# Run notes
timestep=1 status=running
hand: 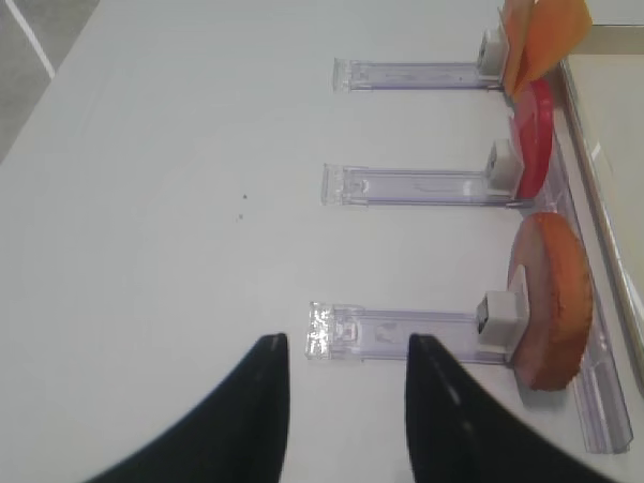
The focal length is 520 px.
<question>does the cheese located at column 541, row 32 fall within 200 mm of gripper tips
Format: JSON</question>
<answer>{"estimate": false}</answer>
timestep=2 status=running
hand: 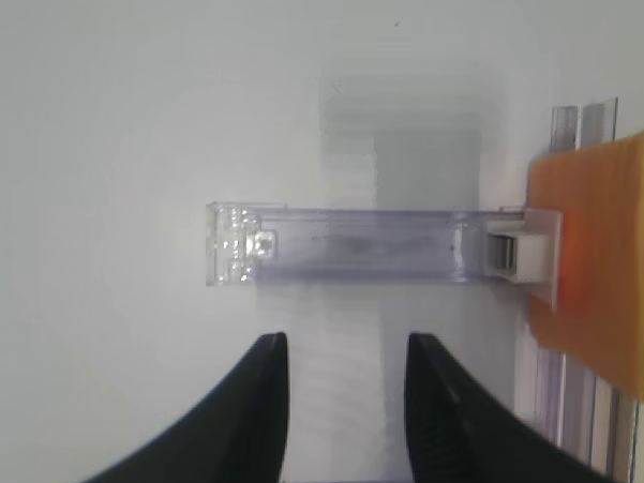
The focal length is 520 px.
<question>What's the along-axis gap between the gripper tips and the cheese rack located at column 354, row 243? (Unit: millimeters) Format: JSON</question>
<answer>{"estimate_mm": 136}</answer>
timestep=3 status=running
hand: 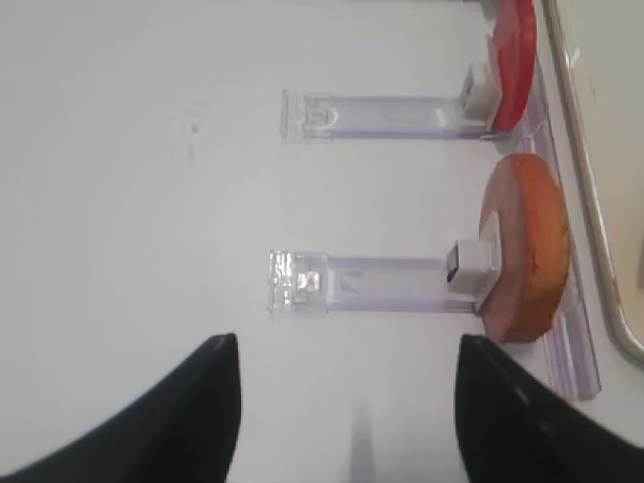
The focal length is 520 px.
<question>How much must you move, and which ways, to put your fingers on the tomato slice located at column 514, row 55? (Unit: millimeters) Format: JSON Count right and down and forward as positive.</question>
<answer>{"right_mm": 103, "down_mm": -55, "forward_mm": 227}</answer>
